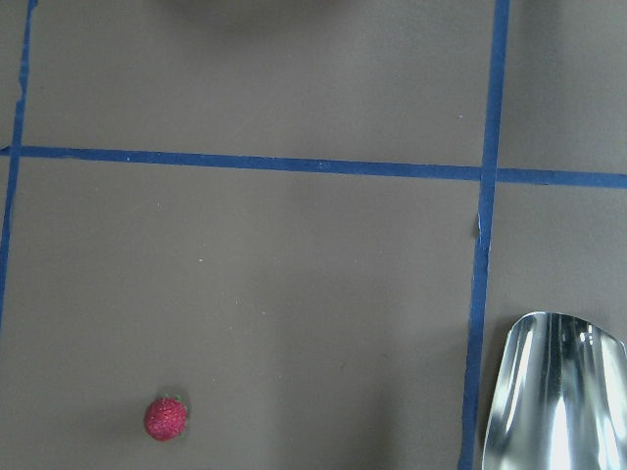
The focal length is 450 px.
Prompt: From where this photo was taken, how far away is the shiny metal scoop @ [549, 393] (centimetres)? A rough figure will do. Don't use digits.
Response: Thirty-one centimetres.

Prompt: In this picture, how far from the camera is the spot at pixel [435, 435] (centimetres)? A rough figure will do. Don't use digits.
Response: Thirty-three centimetres.

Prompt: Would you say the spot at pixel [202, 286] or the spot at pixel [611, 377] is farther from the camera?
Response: The spot at pixel [202, 286].

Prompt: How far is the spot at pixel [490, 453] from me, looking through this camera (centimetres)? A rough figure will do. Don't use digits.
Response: Thirty-one centimetres.

